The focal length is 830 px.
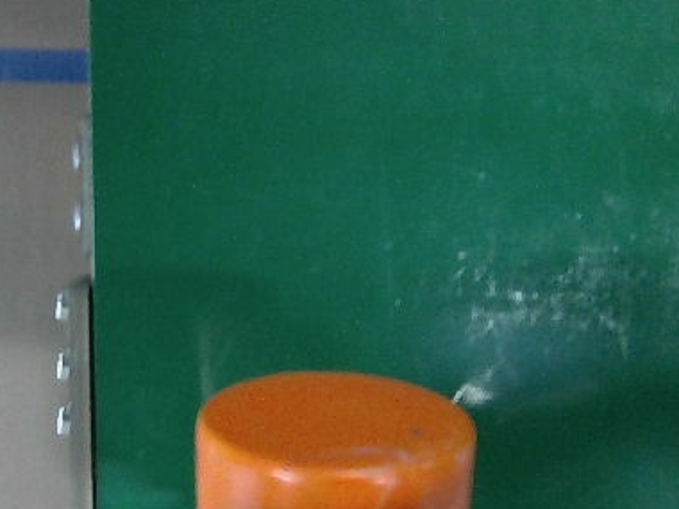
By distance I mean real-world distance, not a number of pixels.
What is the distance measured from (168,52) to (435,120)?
0.064 metres

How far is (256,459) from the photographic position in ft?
0.410

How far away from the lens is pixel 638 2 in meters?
0.203

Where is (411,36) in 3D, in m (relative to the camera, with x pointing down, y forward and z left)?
(-0.051, 0.198, -0.017)

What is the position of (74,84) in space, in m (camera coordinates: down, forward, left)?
(-0.053, 0.258, 0.083)

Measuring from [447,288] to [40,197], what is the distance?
0.136 m

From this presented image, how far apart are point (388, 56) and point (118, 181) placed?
7.0 centimetres

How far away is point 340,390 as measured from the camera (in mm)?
152

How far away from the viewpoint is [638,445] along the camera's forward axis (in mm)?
212

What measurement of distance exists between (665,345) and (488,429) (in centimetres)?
4.8

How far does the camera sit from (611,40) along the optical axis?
203mm

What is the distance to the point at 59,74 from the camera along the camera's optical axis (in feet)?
0.842

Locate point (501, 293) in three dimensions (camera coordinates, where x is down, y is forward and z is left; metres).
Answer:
(0.010, 0.205, -0.039)

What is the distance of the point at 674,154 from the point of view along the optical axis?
0.206m

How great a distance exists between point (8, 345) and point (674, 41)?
21.0 centimetres

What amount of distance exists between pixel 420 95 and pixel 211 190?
0.054 metres

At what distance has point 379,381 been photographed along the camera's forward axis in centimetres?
15.8

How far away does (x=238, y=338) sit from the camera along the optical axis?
19.9cm
